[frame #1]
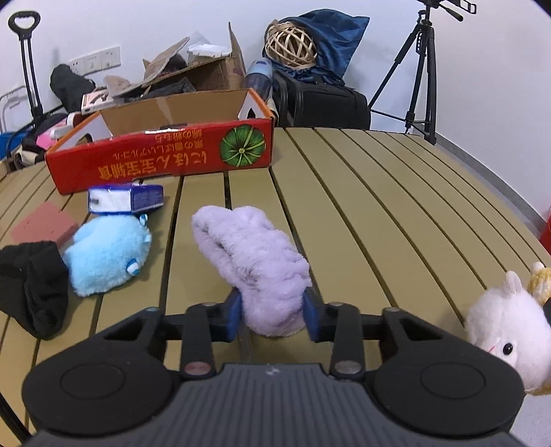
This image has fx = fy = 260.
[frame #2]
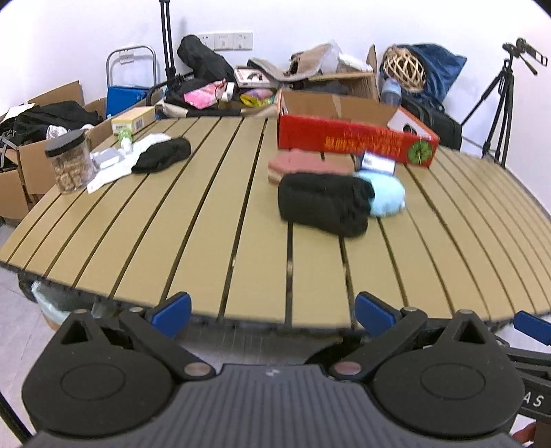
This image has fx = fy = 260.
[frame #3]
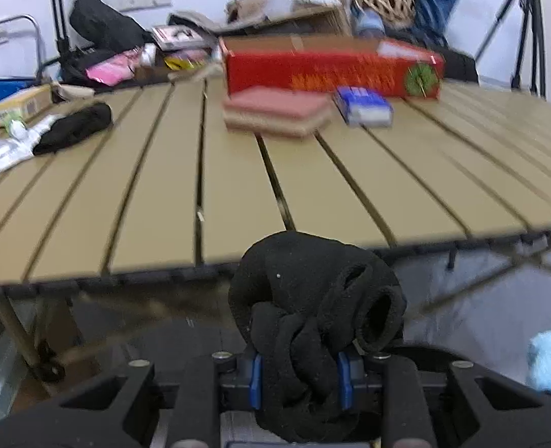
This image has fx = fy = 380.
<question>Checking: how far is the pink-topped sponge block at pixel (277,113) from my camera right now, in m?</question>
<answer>I'd estimate 0.368 meters.</answer>
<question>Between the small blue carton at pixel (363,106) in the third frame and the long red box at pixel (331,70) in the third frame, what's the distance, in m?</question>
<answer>Straight line: 0.121 meters.</answer>
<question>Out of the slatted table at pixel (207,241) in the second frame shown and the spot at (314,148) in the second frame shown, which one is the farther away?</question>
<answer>The spot at (314,148) in the second frame shown is further away.</answer>
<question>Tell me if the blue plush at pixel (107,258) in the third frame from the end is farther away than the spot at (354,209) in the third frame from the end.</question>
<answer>no</answer>
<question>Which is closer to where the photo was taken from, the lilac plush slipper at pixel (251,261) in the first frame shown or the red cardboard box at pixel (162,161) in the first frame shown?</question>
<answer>The lilac plush slipper is closest.</answer>
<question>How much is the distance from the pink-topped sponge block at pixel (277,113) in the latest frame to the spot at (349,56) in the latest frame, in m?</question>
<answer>0.198 meters or so.</answer>
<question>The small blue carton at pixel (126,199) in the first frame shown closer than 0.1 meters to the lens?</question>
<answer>no</answer>
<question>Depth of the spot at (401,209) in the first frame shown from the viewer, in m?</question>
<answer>Roughly 0.280 meters from the viewpoint.</answer>
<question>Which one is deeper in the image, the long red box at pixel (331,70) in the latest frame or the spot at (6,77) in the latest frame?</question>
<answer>Probably the spot at (6,77) in the latest frame.</answer>
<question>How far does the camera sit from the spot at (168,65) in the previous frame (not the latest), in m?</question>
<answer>0.770 meters.</answer>
